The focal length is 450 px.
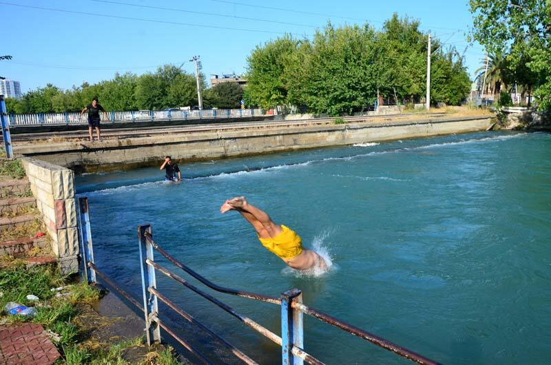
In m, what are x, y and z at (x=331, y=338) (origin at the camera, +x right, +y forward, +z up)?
(0.74, 5.95, -2.04)

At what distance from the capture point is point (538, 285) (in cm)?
750

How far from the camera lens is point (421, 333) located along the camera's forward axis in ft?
20.0

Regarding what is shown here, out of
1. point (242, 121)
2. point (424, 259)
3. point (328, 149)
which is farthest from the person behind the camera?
point (242, 121)

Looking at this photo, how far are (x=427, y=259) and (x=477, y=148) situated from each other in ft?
69.2

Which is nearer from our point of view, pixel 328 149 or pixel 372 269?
pixel 372 269

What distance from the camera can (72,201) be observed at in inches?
238

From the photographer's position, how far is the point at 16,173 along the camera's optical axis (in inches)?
336

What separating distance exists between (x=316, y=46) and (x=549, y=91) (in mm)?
21547

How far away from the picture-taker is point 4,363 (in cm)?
381

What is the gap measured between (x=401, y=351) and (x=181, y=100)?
7029 centimetres

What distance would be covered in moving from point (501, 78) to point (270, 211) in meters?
54.0

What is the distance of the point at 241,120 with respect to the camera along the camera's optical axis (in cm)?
4794

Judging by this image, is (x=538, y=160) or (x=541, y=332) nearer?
(x=541, y=332)

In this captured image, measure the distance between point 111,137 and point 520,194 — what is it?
17.6 metres

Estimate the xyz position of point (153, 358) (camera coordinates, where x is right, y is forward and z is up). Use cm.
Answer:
(-109, 406, -157)

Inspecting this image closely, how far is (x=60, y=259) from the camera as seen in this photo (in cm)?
615

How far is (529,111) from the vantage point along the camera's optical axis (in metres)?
39.0

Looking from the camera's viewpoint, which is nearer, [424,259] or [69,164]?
[424,259]

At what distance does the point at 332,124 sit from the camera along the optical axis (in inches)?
1208

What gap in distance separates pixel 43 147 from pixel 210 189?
7304 mm

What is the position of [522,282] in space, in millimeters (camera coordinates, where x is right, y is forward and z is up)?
(4141, 7617, -1681)

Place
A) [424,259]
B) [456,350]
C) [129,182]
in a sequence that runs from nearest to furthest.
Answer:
[456,350] → [424,259] → [129,182]
